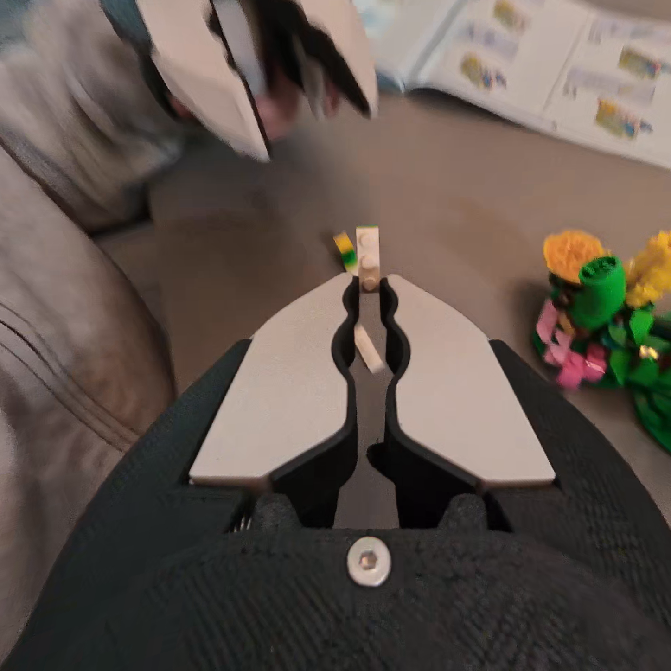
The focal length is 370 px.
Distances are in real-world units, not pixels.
[request] what is distance between the spot at <456, 389> and the spot at <139, 76>
Round it.
[reply] 27 cm
[request] What distance is the spot at <666, 303> from the camera at? Round it.
[reply] 18 cm
[request] What's the camera depth reading for the spot at <456, 389>? Round it.
[reply] 8 cm
[request] The spot at <399, 477> and the spot at <139, 76>: which is further from the camera?
[reply] the spot at <139, 76>
[request] what depth is the spot at <28, 451> at
Round it.
[reply] 22 cm
[request] Which object, the spot at <405, 662> or the spot at <323, 27>, has more distance to the camera?
[reply] the spot at <323, 27>
